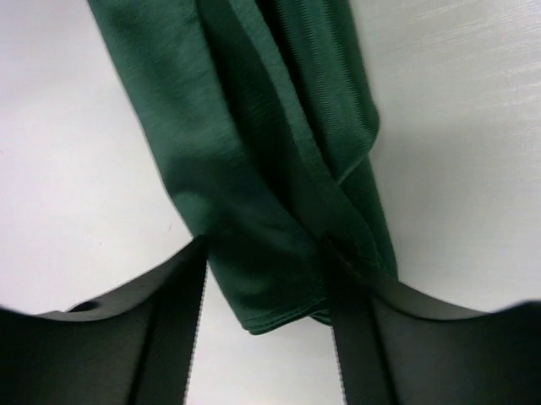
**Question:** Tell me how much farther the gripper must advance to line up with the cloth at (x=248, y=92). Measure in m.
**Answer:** 0.033

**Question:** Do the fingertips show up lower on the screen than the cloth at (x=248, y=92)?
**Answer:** yes

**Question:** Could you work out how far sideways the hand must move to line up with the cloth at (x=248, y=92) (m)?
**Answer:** left: 0.005

